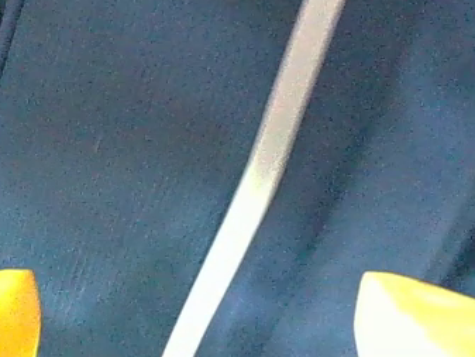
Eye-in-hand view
[request] Is the closest approach of the TCP's axis to the bag at (x=464, y=157) within 3 cm? True or false?
[reply] False.
[request] How far does the TCP still need to travel forward to reach the level of the bag at (x=464, y=157)? No need to be exact. Answer in a sentence.
[reply] Along where the gripper points, the separation between its tips and the bag at (x=464, y=157) is 6 cm.
